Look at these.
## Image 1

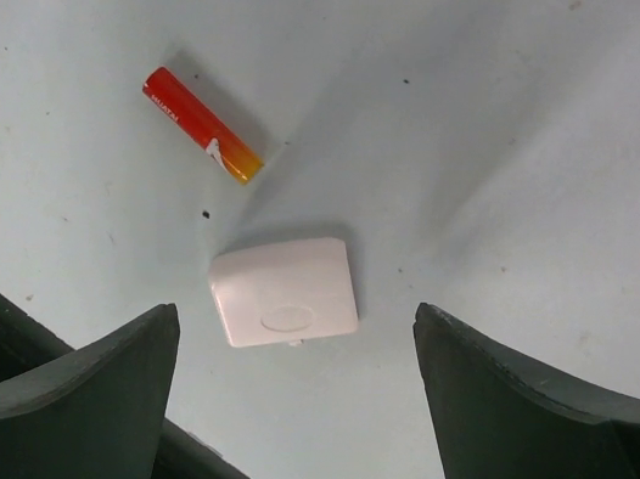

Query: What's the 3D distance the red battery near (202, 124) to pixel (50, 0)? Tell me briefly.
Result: Best guess: 2.4 in.
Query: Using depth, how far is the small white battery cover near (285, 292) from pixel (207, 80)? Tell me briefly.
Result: Around 3.0 in, point to point.
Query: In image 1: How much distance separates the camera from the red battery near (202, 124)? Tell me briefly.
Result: About 5.9 in from the camera.
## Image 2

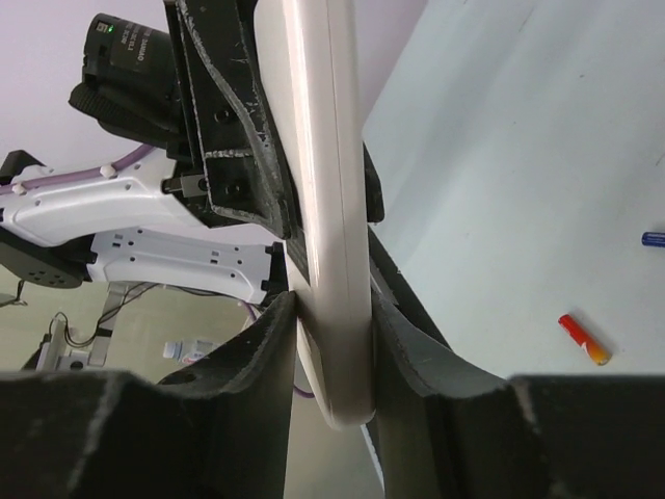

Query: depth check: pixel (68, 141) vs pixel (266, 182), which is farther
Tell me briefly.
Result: pixel (68, 141)
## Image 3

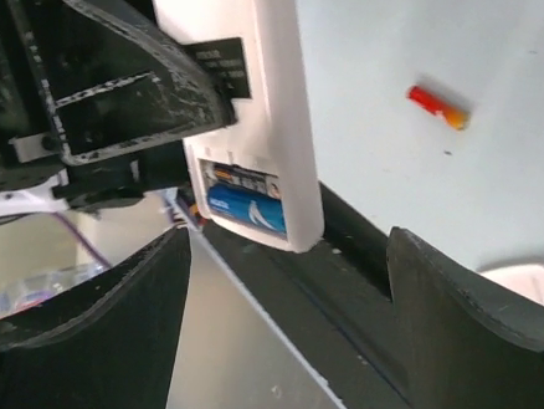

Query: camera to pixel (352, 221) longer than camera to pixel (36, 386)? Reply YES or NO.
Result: YES
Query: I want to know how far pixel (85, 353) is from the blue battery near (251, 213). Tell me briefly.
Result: Best guess: 3.2 in.
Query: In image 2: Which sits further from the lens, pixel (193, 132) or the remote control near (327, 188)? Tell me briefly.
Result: pixel (193, 132)
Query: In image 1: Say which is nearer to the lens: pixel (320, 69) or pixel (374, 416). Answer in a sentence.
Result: Pixel (320, 69) is in front.
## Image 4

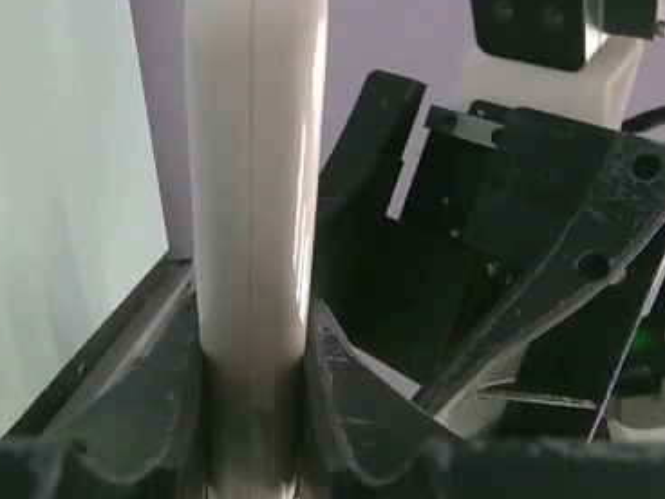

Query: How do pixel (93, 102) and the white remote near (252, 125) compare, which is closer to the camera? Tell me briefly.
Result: The white remote near (252, 125), by the look of it.
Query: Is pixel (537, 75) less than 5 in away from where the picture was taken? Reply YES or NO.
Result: NO
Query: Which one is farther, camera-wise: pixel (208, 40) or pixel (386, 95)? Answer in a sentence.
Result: Pixel (386, 95) sits farther back.
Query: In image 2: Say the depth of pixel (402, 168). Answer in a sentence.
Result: I'd estimate 22.9 in.
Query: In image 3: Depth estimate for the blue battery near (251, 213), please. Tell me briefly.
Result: Maybe 6.0 in.
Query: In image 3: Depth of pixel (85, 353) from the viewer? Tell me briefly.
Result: Approximately 3.0 in.
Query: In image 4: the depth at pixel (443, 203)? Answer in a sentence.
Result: Its depth is about 10.3 in.
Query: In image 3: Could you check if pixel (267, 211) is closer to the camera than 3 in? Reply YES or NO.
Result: NO
